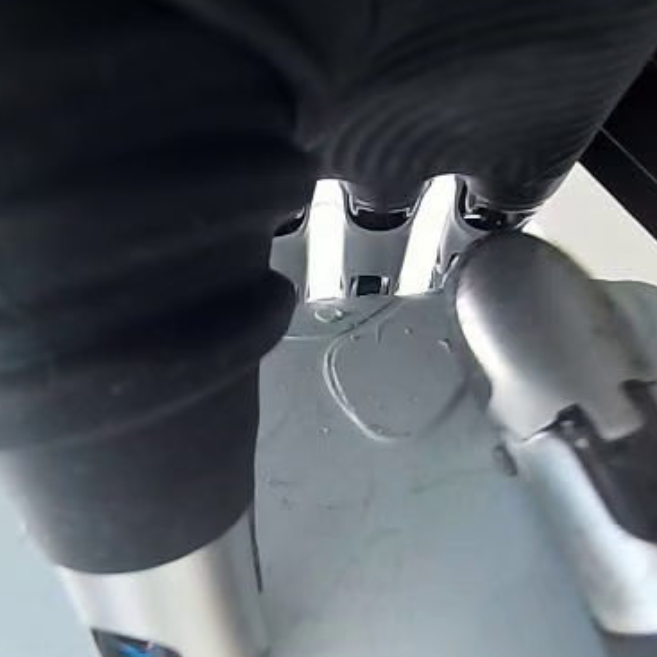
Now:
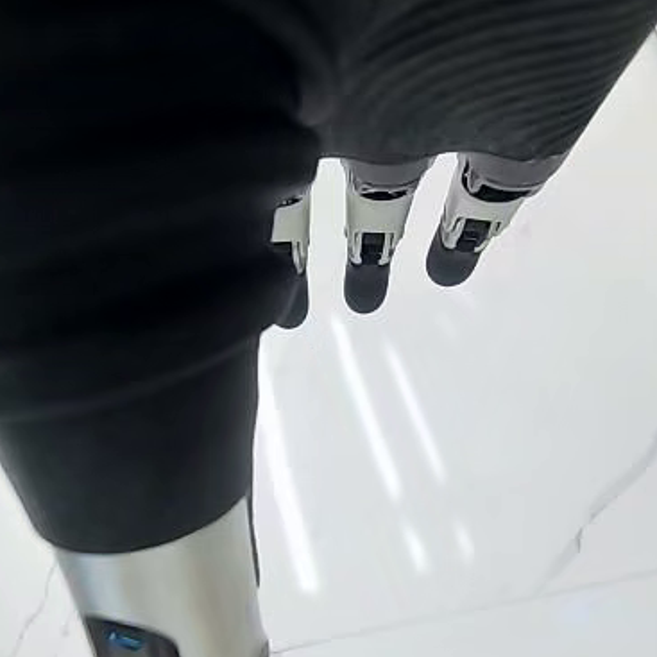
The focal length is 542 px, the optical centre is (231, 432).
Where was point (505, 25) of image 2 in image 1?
on the gripper
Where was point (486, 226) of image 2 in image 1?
on the gripper
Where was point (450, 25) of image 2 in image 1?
on the gripper
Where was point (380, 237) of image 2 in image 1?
on the gripper
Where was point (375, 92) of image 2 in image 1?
on the gripper
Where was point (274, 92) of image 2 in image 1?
on the gripper
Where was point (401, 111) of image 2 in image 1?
on the gripper
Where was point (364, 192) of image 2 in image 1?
on the gripper
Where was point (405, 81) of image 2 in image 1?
on the gripper
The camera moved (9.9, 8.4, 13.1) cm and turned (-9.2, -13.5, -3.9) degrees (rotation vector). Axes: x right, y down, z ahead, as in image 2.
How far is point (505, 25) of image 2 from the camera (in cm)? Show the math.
Match in image 1: it moves with the camera, so can't triangulate
Depth by eye ≈ 6.1 cm
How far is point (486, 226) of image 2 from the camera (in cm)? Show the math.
Match in image 1: it moves with the camera, so can't triangulate
Depth by eye ≈ 15.6 cm
